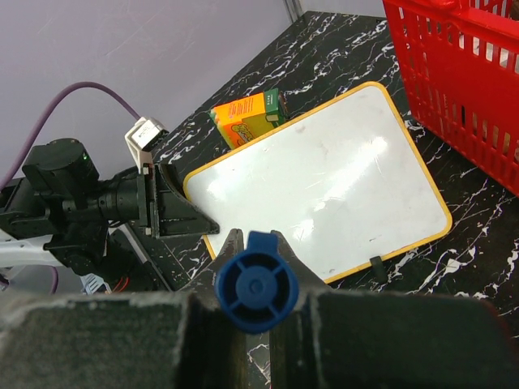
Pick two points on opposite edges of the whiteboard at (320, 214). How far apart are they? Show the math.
True size ≈ 20.8 cm
Endpoints: (276, 129), (350, 272)
Size in pixels = sqrt((350 - 276)^2 + (272 - 129)^2) = 161 px
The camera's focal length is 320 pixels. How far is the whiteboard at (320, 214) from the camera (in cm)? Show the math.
Distance from the camera = focal length * true size / size in pixels = 320 * 20.8 / 161 = 41.3 cm
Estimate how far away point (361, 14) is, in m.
0.78
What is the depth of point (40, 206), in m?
0.40
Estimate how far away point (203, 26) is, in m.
0.78
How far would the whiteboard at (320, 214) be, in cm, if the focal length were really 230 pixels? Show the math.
Distance from the camera = focal length * true size / size in pixels = 230 * 20.8 / 161 = 29.7 cm
